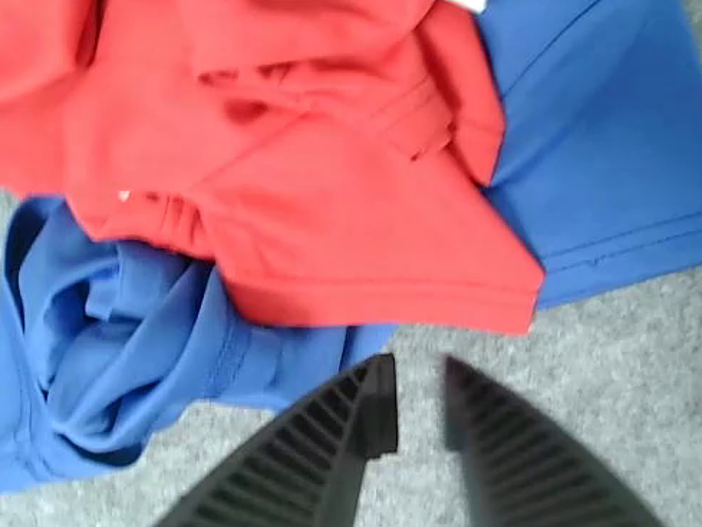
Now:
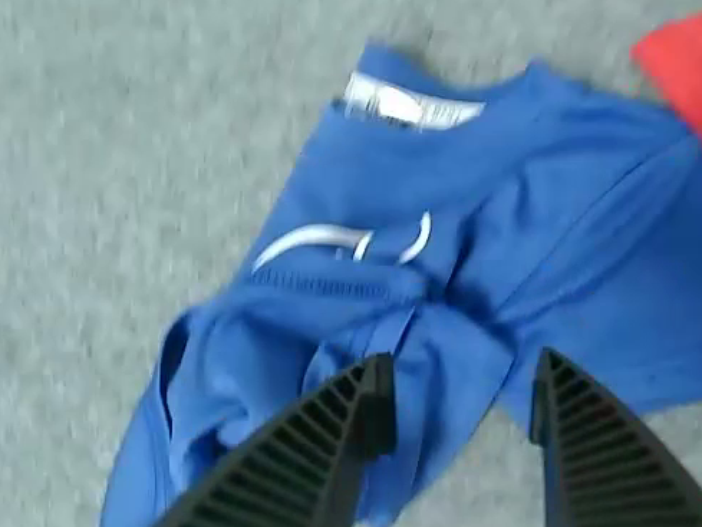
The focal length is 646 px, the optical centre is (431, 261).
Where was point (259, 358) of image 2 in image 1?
[134, 269]
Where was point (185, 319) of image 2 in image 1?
[35, 205]
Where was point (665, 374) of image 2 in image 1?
[605, 256]
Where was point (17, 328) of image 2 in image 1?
out of view
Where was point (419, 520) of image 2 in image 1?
hidden
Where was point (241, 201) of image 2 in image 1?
hidden
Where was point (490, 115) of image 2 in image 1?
out of view
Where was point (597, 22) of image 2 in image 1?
out of view
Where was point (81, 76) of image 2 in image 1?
out of view
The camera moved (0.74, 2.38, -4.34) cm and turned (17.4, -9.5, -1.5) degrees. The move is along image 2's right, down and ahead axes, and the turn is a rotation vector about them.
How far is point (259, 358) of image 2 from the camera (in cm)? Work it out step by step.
In image 1: (134, 269)
Lens distortion: small
Without the rotation = (134, 269) rotated by (-17.4, 9.5, 1.5) degrees = (243, 459)
Parallax in y = 459 − 358 = 101 px
Pixels from centre = 459 − 261 = 198 px
Depth = (focal length × move down − pixels from centre × move ahead) ÷ parallax = (646 × 2.38 − 198 × (-4.34)) ÷ 101 = (1537.48 − (-859.32)) ÷ 101 = 2396.8 ÷ 101 = 23.7 cm
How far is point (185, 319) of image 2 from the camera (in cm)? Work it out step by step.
In image 1: (35, 205)
Lens distortion: small
Without the rotation = (35, 205) rotated by (-17.4, 9.5, 1.5) degrees = (164, 392)
Parallax in y = 392 − 319 = 73 px
Pixels from centre = 392 − 261 = 131 px
Depth = (focal length × move down − pixels from centre × move ahead) ÷ parallax = (646 × 2.38 − 131 × (-4.34)) ÷ 73 = (1537.48 − (-568.54)) ÷ 73 = 2106.02 ÷ 73 = 28.8 cm
